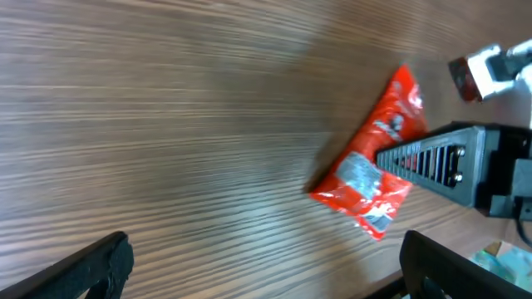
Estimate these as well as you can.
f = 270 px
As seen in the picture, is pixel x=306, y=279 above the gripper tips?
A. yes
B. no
B
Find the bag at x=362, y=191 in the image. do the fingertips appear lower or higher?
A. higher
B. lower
B
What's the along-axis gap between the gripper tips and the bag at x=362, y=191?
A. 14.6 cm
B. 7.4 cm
A
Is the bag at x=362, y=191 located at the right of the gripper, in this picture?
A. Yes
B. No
A
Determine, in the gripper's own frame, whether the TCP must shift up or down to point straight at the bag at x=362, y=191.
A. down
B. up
A
